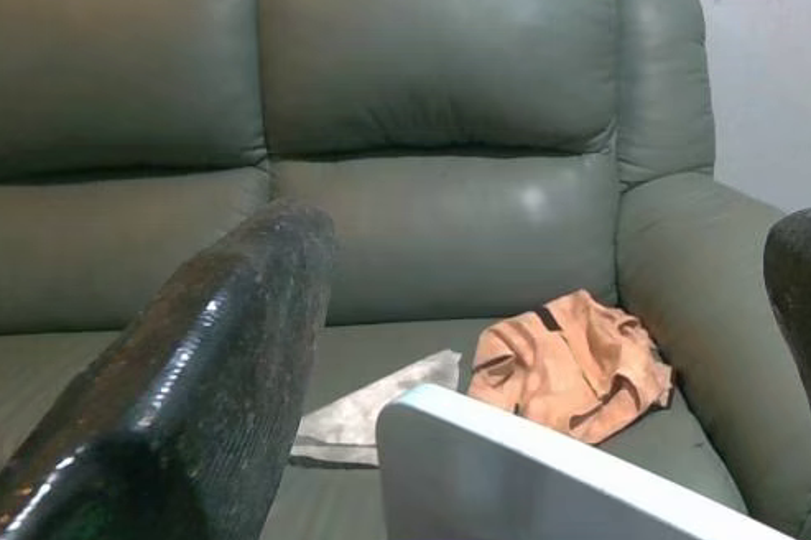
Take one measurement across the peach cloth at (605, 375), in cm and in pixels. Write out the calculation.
Physical size ~ 24.2 cm
Edges: (488, 328), (669, 401)
Apparent size = sqrt((669 - 488)**2 + (401 - 328)**2) = 195 px
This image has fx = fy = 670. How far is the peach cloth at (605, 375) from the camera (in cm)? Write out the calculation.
Depth = focal length * physical size / apparent size = 670 * 24.2 / 195 = 83.1 cm
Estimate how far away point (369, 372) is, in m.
0.85
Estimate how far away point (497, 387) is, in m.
0.79
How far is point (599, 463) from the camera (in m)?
0.37
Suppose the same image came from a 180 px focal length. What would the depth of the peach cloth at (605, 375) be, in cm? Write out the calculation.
Depth = focal length * physical size / apparent size = 180 * 24.2 / 195 = 22.3 cm
